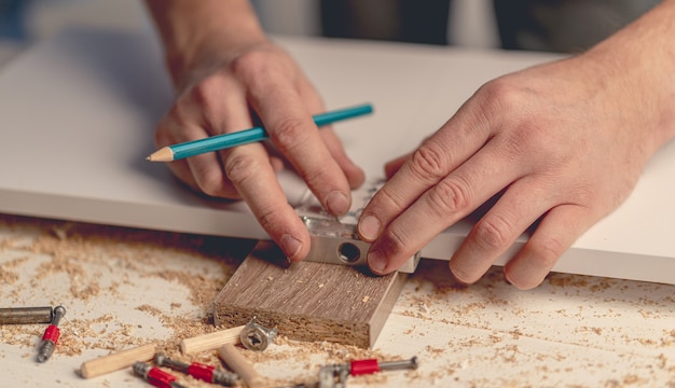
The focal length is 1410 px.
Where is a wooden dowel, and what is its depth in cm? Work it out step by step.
Pixel: (116, 361)
Edges: (80, 372), (154, 349)
Apparent size = √((154 − 80)² + (372 − 349)²) = 77 px
Actual size ≈ 4.1 cm
Distance = focal length × actual size / apparent size = 1410 × 4.1 / 77 = 75.1 cm
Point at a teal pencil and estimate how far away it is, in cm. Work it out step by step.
Pixel: (245, 136)
Edges: (146, 157), (372, 108)
Apparent size = √((372 − 146)² + (157 − 108)²) = 231 px
Actual size ≈ 13.5 cm
Distance = focal length × actual size / apparent size = 1410 × 13.5 / 231 = 82.4 cm
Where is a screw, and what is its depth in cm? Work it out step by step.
Pixel: (51, 335)
Edges: (41, 361), (62, 306)
Apparent size = √((62 − 41)² + (361 − 306)²) = 59 px
Actual size ≈ 3.1 cm
Distance = focal length × actual size / apparent size = 1410 × 3.1 / 59 = 74.1 cm
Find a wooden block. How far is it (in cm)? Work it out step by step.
Pixel: (308, 298)
Edges: (220, 291), (393, 306)
Apparent size = √((393 − 220)² + (306 − 291)²) = 174 px
Actual size ≈ 9.4 cm
Distance = focal length × actual size / apparent size = 1410 × 9.4 / 174 = 76.2 cm
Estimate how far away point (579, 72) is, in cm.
81.3
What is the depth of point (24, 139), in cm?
92.3
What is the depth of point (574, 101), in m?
0.796
